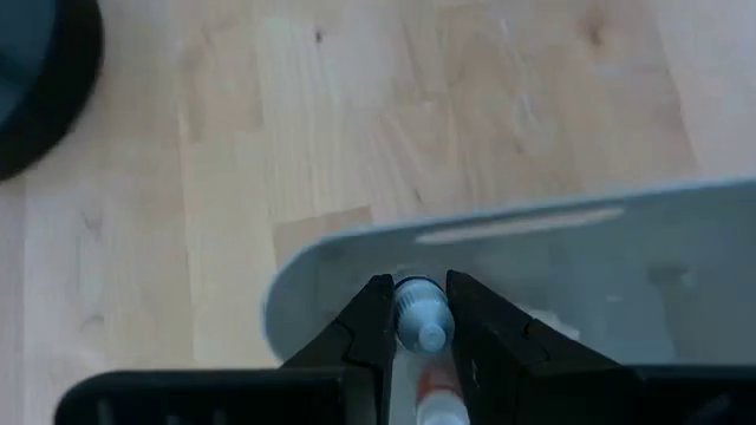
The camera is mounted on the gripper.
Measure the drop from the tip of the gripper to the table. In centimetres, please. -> 5.6
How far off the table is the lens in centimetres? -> 16.8
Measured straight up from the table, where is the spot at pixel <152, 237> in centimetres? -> 0.0
